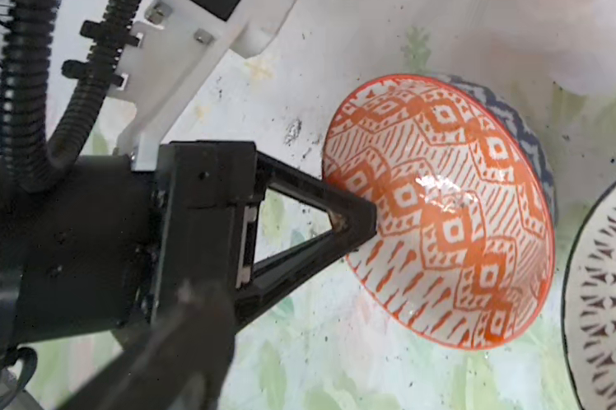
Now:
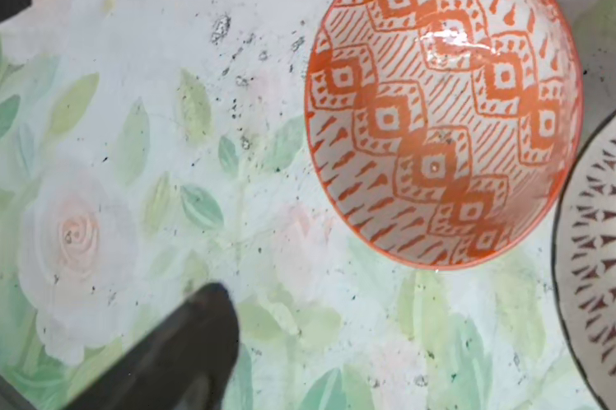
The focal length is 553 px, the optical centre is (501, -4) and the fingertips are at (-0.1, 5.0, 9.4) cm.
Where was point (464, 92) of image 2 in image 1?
[466, 162]
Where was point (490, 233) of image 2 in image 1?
[504, 310]
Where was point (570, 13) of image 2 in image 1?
[594, 107]
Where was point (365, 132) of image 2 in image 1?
[388, 216]
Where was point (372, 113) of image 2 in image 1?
[391, 196]
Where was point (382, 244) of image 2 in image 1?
[418, 326]
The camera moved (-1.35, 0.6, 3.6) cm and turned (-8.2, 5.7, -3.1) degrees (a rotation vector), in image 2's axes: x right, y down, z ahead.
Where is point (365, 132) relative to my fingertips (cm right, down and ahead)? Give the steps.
Same point in image 1: (388, 216)
Lens distortion: small, but non-square pixels can throw off triangulation
Estimated depth: about 24.7 cm
Right of the camera: about -6.1 cm
Down from the camera: about 5.6 cm
From the fingertips = (right, down, depth) - fingertips = (-6.1, 5.6, 24.7) - (-0.1, 5.0, 9.4) = (-6.0, 0.6, 15.3) cm
Between the fingers? no
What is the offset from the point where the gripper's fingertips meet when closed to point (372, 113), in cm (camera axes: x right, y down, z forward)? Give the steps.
Same point in image 1: (391, 196)
Lens distortion: small, but non-square pixels can throw off triangulation
Estimated depth: about 25.2 cm
Right of the camera: about -5.9 cm
Down from the camera: about 4.9 cm
From the fingertips = (right, down, depth) - fingertips = (-5.9, 4.9, 25.2) - (-0.1, 5.0, 9.4) = (-5.8, -0.1, 15.8) cm
Between the fingers? no
